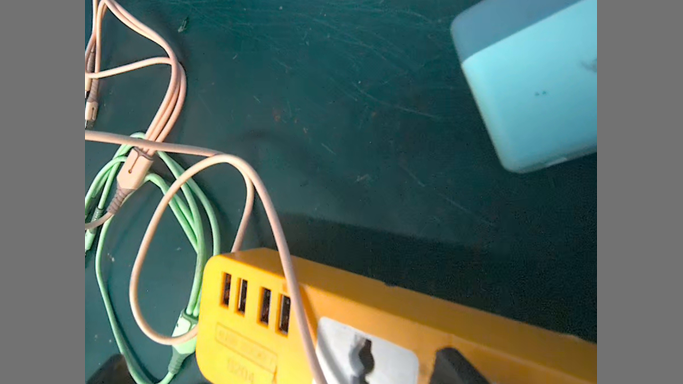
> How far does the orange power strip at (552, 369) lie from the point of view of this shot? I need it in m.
It's 0.104 m away.
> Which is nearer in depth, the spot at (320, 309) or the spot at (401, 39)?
Closer: the spot at (320, 309)
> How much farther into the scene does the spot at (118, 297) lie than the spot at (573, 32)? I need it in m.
About 0.144 m.
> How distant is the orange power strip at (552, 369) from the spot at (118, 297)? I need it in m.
Straight line: 0.258 m.
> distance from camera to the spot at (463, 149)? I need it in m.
It's about 0.146 m away.
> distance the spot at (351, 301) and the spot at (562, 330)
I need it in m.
I get 0.062 m.
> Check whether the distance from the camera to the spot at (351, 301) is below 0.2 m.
yes
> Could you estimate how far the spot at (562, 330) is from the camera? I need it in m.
Close to 0.131 m.
